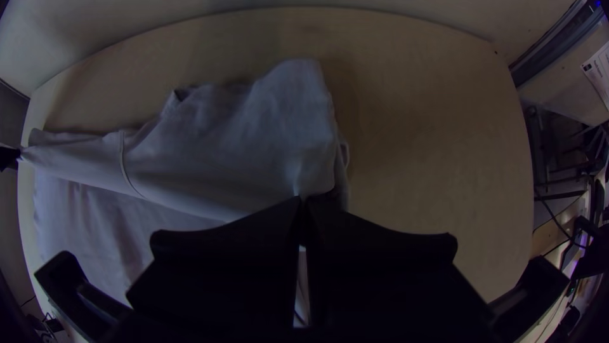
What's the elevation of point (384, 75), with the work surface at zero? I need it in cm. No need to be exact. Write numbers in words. Zero centimetres
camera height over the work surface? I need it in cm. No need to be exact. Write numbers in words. Eighteen centimetres
